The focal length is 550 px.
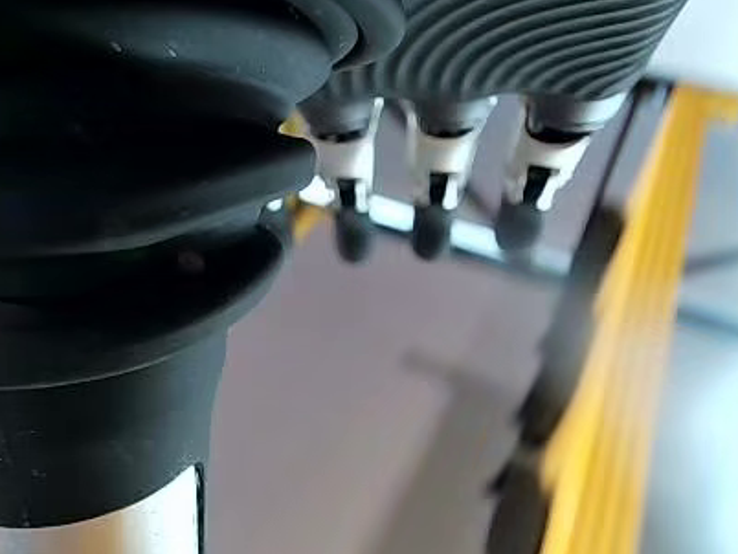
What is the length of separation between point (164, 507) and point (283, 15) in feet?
0.211

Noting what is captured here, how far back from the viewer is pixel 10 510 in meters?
0.067

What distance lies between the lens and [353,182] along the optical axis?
0.669ft

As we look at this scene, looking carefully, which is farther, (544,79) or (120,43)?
(544,79)

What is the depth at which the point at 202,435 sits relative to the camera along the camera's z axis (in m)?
0.078

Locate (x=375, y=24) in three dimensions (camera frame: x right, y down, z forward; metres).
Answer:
(0.001, -0.029, 0.067)

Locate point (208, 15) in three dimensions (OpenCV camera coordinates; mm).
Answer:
(-15, -24, 52)

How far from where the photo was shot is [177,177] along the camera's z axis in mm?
57

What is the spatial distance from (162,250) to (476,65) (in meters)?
0.057

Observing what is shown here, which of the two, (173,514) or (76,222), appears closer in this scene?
(76,222)

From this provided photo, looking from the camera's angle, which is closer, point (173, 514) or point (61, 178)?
point (61, 178)

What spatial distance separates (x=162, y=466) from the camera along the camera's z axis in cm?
7.3

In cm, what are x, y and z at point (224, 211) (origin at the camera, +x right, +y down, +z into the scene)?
(-1.6, -0.7, 6.3)

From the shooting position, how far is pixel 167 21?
0.050 m

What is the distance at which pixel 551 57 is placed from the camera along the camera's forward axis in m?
0.089

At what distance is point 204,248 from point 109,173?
17 mm

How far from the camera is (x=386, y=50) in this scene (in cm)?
7.4

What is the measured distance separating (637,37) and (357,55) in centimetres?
4.4

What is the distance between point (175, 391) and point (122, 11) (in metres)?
0.043

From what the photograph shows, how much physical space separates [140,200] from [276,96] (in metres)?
0.021

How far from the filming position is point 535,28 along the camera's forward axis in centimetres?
8.2
